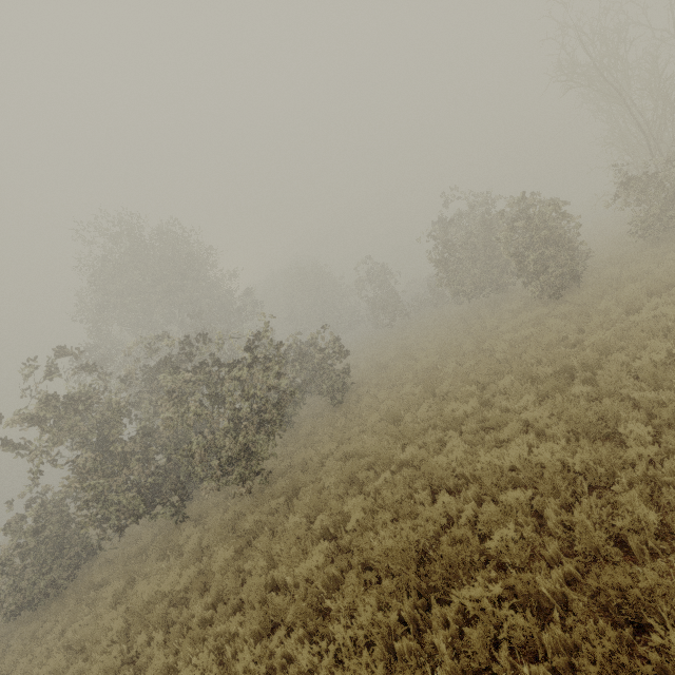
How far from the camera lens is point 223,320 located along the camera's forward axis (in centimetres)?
2894

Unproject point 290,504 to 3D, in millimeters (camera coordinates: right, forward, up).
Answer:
(-1387, 9977, -4942)

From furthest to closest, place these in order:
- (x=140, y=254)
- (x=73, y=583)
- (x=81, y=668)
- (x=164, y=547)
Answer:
(x=140, y=254) > (x=73, y=583) > (x=164, y=547) > (x=81, y=668)

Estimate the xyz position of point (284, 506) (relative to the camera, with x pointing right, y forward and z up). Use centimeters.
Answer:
(-154, 973, -488)

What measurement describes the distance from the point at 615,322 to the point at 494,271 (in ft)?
34.4

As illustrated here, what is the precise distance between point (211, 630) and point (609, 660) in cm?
629

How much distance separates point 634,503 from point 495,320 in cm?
1263

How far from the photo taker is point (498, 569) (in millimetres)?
4945

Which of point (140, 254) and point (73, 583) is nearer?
point (73, 583)

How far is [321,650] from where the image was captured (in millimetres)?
5184

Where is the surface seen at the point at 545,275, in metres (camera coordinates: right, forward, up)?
(8.76, 14.20, 2.60)

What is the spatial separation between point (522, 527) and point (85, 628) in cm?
1094

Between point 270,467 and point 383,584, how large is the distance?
28.6 feet

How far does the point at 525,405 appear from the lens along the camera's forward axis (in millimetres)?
8328

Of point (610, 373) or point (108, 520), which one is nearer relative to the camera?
point (610, 373)

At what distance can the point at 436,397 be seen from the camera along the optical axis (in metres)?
11.3

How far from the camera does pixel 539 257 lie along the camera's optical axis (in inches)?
562

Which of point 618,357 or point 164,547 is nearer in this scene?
point 618,357

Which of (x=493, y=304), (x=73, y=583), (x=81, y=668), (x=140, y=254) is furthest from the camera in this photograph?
(x=140, y=254)

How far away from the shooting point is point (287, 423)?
1623cm

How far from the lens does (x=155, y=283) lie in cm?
2328

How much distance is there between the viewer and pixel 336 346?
16.2m
